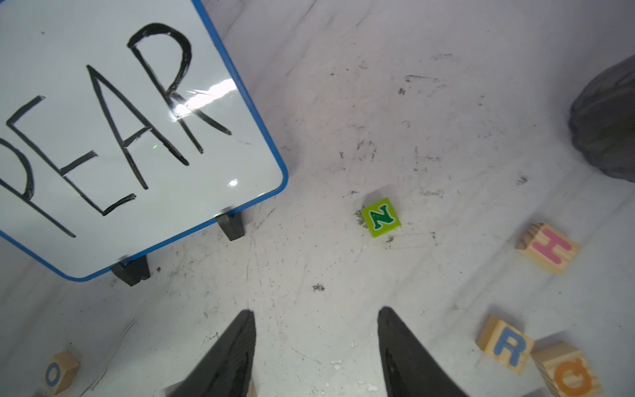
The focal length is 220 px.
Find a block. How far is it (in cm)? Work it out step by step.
Pixel: (501, 341)
Opposite edges: (495, 359), (515, 328)
Size in pixels = sqrt((515 - 495)^2 + (359 - 328)^2) = 37 px
True size ≈ 2.9 cm
Distance from the camera = focal length * true size / size in pixels = 220 * 2.9 / 37 = 17.2 cm
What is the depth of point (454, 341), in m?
0.206
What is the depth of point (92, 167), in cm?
22.1
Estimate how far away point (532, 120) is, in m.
0.222
